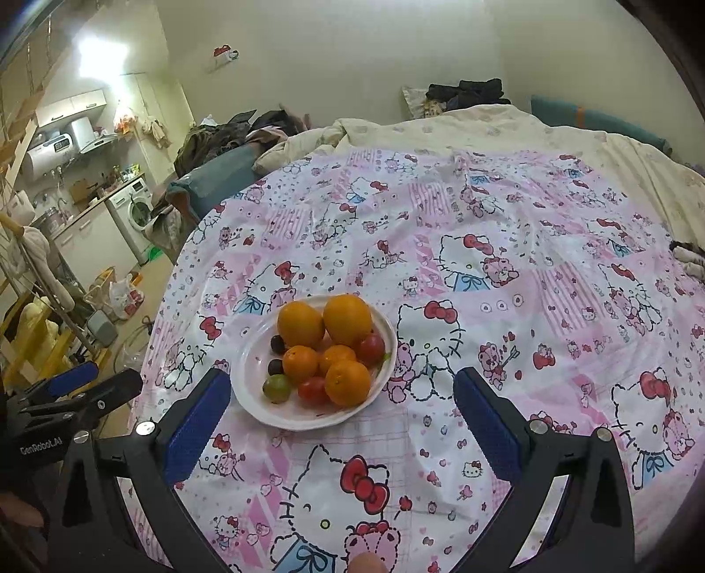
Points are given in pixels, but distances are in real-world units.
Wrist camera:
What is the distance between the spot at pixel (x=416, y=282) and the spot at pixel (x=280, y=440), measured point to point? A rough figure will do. 26cm
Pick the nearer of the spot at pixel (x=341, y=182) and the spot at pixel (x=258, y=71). the spot at pixel (x=341, y=182)
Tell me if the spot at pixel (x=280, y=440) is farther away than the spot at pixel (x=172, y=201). no
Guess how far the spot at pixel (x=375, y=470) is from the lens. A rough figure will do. 20cm
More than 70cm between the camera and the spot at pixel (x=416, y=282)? no
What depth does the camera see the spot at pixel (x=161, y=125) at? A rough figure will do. 207cm
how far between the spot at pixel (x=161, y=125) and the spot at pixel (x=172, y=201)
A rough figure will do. 278cm
